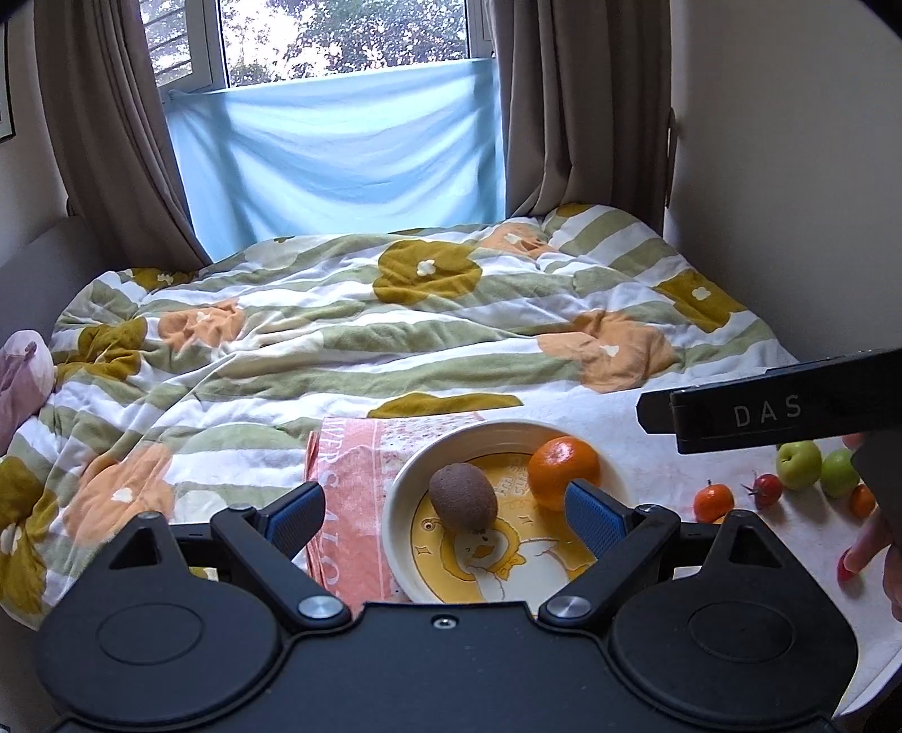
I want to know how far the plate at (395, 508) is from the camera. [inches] 12.5 inches
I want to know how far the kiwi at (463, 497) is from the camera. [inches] 12.2 inches
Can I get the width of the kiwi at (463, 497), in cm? 4.8 centimeters
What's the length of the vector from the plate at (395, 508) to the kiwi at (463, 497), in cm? 5.4 centimeters
